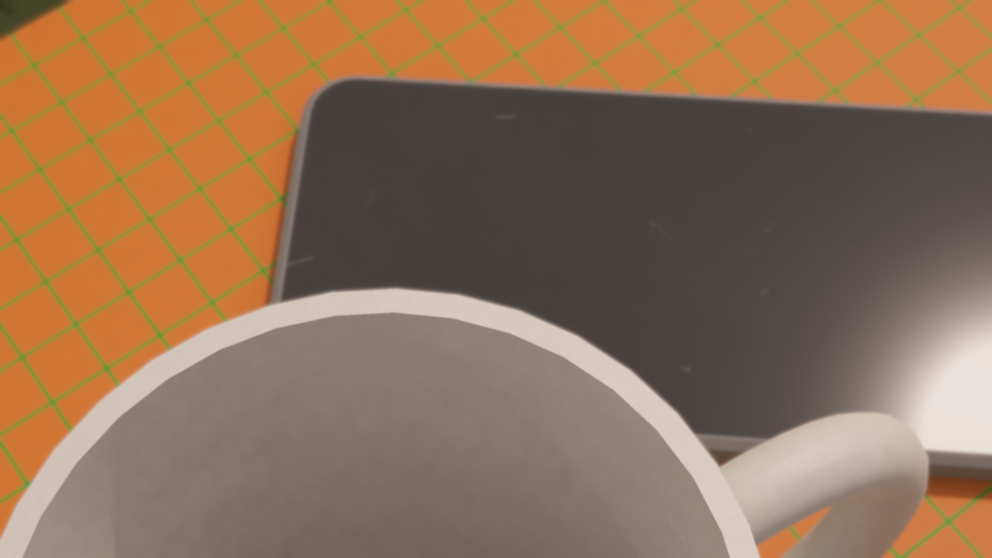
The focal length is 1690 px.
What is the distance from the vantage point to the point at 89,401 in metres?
0.30

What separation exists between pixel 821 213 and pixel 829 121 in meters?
0.02

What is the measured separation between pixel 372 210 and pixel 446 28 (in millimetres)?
49

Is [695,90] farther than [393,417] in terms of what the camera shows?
Yes

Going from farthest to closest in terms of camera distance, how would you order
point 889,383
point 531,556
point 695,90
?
1. point 695,90
2. point 889,383
3. point 531,556

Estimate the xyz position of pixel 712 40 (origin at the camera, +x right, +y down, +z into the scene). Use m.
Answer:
(0.043, -0.047, 0.334)

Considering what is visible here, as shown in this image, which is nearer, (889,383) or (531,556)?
(531,556)

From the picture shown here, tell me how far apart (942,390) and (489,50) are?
110 millimetres

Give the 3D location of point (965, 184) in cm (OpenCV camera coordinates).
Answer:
(8.5, -1.7, 30.8)

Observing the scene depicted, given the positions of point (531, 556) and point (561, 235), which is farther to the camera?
point (561, 235)

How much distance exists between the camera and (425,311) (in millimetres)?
190

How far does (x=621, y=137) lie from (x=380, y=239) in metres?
0.05

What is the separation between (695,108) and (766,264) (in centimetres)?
3.5

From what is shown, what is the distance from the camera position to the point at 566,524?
22.9 cm

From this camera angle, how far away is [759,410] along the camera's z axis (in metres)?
0.29

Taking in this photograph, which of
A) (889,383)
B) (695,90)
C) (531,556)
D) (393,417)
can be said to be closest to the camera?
(393,417)

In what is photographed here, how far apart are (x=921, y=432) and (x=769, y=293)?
36 mm

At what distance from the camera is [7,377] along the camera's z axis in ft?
0.99

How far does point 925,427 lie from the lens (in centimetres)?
28.5

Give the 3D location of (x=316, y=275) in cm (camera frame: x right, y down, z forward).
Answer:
(-3.2, -0.1, 30.1)

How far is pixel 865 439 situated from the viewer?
199mm

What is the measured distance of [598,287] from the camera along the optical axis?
0.30m

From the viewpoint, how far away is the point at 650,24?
0.34m
